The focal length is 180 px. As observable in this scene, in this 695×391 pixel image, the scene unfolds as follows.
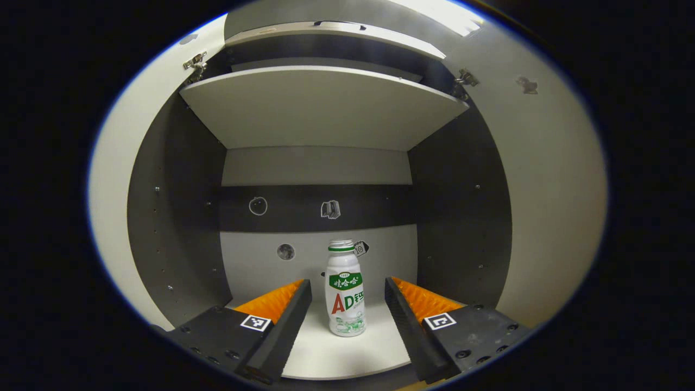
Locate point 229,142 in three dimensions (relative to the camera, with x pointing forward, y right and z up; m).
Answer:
(0.348, -0.294, 0.161)

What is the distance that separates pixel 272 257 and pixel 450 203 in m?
0.441

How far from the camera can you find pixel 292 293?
0.119 meters

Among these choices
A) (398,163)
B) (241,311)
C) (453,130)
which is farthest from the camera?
(398,163)

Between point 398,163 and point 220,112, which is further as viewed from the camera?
point 398,163

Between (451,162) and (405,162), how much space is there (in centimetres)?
17.1

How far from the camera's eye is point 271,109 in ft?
0.865

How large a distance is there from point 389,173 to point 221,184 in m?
0.457

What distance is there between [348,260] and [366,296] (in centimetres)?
26.9

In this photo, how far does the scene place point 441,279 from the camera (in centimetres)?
34.1

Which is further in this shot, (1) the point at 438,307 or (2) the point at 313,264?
(2) the point at 313,264

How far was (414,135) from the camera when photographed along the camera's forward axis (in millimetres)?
399

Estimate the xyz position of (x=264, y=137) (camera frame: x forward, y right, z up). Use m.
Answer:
(0.361, -0.195, 0.165)

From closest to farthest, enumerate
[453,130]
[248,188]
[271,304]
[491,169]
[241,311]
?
[241,311] → [271,304] → [491,169] → [453,130] → [248,188]

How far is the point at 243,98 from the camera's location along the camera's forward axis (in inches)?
8.34

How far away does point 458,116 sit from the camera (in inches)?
11.18

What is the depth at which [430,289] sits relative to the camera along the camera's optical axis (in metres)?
0.375

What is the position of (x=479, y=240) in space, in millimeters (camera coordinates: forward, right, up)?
(253, 258, -94)

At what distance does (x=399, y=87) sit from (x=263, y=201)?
395 millimetres

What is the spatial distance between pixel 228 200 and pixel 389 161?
0.451m

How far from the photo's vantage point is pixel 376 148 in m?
0.474

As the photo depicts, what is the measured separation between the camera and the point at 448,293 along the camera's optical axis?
307 millimetres

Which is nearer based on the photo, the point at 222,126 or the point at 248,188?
the point at 222,126
